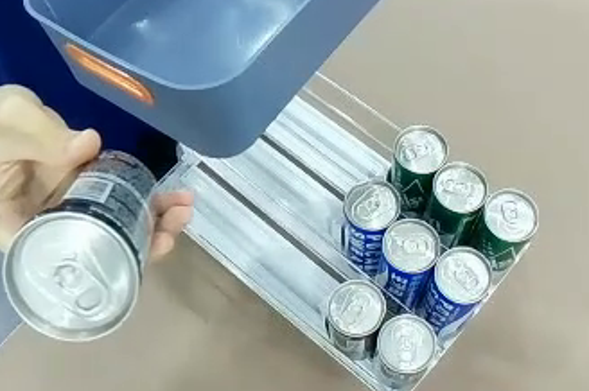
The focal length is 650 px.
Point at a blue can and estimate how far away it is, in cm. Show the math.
Position in the image: (412, 244)
Endpoints: (383, 253), (430, 271)
Span in the image = √((430 − 383)² + (271 − 253)²) = 50 px
Actual span ≈ 4.4 cm
Depth = focal length × actual span / span in the image = 650 × 4.4 / 50 = 57.2 cm
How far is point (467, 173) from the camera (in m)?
0.577
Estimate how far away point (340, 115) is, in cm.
77.1
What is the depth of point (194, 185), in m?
0.754
